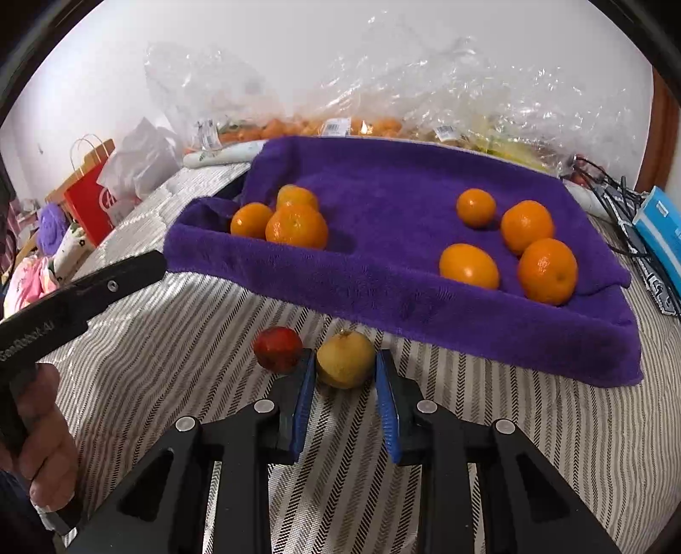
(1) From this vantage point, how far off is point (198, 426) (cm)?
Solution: 6.4 centimetres.
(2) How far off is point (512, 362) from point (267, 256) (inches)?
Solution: 5.9 inches.
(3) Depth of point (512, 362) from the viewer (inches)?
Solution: 4.7 inches.
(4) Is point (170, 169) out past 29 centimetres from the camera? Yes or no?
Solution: Yes.
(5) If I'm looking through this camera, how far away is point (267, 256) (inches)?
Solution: 5.7 inches.
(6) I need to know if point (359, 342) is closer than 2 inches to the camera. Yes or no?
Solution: No.
